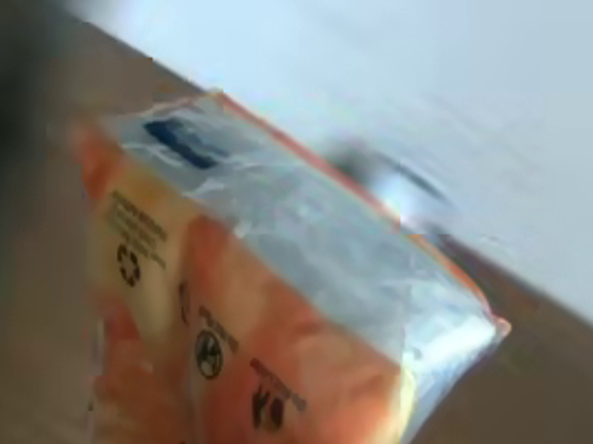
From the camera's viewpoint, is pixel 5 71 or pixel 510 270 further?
pixel 510 270

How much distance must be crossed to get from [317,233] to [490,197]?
65.8 centimetres

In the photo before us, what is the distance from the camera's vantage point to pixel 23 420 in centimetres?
46.3

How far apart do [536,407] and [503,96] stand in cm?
34.9

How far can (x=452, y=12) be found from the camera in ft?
1.800

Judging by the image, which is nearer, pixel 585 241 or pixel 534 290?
pixel 585 241

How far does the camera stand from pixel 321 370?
0.067 metres

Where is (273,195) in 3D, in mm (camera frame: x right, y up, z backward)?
(-3, 3, -87)

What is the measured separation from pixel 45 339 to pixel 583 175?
0.484 m

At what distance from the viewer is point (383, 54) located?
1.947 ft

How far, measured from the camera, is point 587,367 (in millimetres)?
845

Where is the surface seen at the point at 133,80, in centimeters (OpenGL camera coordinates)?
(-14.4, 12.5, -62.5)

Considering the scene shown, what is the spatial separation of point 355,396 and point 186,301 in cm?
2.5

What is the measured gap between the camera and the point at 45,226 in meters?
0.524

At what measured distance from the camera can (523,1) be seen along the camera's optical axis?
0.532m

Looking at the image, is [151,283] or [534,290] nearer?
[151,283]

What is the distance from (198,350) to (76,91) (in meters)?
0.549

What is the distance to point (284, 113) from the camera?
67.0cm

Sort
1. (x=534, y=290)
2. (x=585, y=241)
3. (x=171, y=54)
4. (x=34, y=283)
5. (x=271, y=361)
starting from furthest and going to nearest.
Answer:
(x=534, y=290)
(x=585, y=241)
(x=171, y=54)
(x=34, y=283)
(x=271, y=361)

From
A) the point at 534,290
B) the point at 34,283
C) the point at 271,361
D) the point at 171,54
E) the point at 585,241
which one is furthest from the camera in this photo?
the point at 534,290

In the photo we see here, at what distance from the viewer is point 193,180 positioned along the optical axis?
0.286ft

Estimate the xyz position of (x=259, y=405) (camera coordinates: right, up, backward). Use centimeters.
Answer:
(-0.4, -1.8, -7.0)

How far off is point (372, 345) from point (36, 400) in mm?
458
